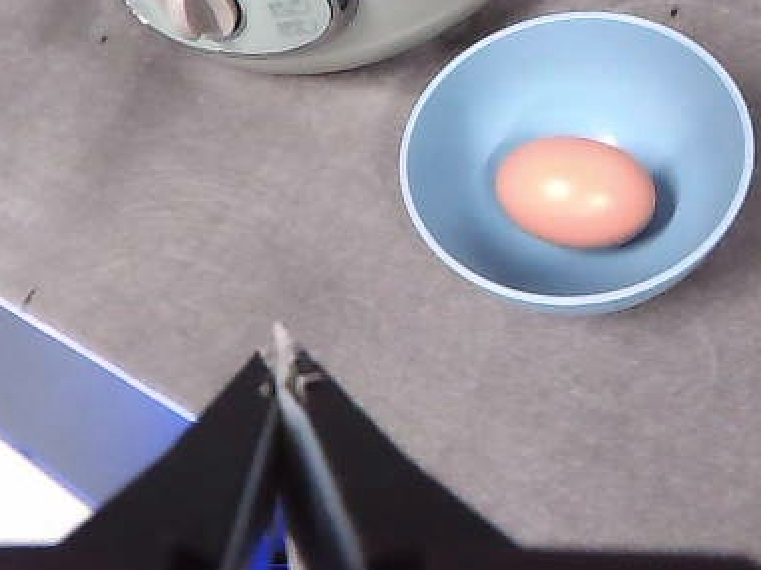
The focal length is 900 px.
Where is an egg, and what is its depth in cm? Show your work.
Pixel: (570, 190)
Opposite edges: (497, 179), (655, 205)
Span in pixels = √((655 - 497)² + (205 - 179)²) = 160 px
Actual span ≈ 5.7 cm
Distance = focal length · actual span / span in pixels = 900 · 5.7 / 160 = 32.1 cm
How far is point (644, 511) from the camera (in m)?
0.31
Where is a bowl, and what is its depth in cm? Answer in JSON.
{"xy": [628, 82], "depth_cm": 35.3}
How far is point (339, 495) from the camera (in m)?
0.09
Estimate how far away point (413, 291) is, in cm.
37.7
